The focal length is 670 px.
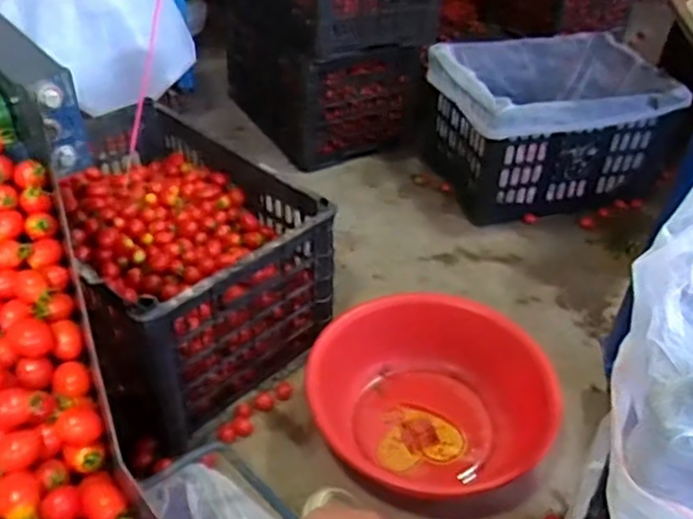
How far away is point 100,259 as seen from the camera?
1.02 meters

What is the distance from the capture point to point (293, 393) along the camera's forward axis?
3.609 ft

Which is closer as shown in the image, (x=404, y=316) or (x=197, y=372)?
(x=197, y=372)

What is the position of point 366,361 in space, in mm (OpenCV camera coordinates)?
(33, 167, 1098)

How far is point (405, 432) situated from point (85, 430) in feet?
2.15

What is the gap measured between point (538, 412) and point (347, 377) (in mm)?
306

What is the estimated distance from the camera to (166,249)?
104.3 cm

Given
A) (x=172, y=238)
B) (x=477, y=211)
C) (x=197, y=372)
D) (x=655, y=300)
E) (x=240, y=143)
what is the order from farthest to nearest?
(x=240, y=143)
(x=477, y=211)
(x=172, y=238)
(x=197, y=372)
(x=655, y=300)

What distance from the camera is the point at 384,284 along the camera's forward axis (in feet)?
4.43

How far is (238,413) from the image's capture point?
1056 mm

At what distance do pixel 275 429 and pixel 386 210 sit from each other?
0.64 meters

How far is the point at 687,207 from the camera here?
0.52 metres

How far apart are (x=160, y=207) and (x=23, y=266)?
541 millimetres

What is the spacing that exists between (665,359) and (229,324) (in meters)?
0.67

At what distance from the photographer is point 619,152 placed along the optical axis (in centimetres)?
145.1

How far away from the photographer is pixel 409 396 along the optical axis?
3.558ft

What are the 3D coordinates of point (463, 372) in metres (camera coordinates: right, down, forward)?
(0.191, 0.183, 1.080)

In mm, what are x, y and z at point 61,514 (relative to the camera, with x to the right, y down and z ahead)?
(-191, 172, 462)

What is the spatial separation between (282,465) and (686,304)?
2.434 ft

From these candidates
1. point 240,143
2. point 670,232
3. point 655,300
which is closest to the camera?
point 655,300

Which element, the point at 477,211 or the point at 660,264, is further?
the point at 477,211

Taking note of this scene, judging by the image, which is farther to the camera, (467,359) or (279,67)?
(279,67)

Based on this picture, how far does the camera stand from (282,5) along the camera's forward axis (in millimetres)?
1494
